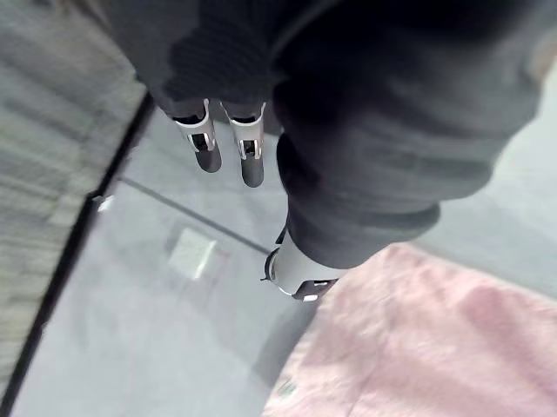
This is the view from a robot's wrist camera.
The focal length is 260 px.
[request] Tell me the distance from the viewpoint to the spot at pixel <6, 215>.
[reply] ~50.8 centimetres
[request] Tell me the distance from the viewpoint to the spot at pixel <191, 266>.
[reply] ~40.5 centimetres
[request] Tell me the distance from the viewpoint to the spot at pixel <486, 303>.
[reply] ~23.4 centimetres
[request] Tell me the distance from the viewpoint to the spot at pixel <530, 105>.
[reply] ~5.1 centimetres
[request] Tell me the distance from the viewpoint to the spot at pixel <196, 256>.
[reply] ~40.7 centimetres
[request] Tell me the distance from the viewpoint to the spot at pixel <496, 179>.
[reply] ~30.5 centimetres
